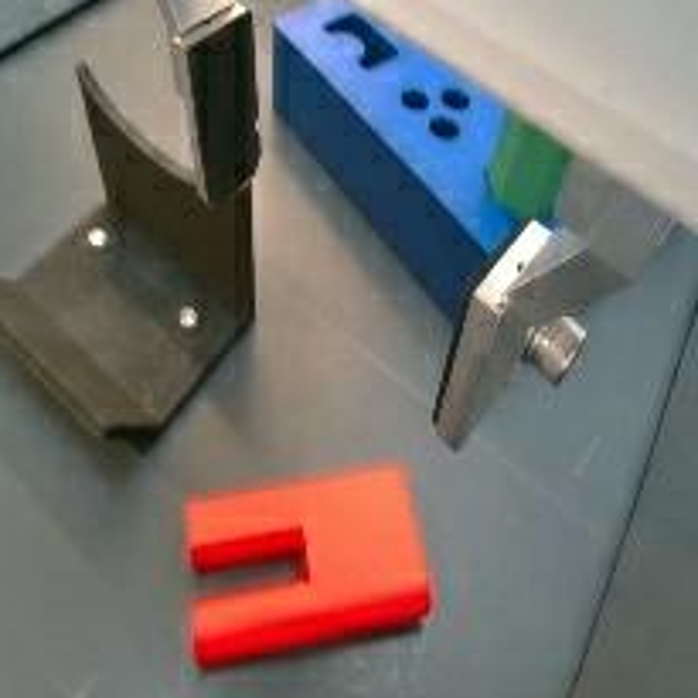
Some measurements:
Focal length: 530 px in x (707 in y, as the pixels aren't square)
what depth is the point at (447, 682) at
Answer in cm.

23 centimetres or so.

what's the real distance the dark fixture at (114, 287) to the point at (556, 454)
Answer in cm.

About 25 centimetres, straight-line.

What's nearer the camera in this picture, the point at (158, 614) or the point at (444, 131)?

The point at (158, 614) is closer to the camera.

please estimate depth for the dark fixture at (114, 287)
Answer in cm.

Roughly 30 centimetres.

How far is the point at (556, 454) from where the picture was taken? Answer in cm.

29 centimetres or so.

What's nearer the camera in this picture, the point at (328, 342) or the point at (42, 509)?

The point at (42, 509) is closer to the camera.

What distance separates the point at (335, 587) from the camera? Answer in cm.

Roughly 22 centimetres from the viewpoint.

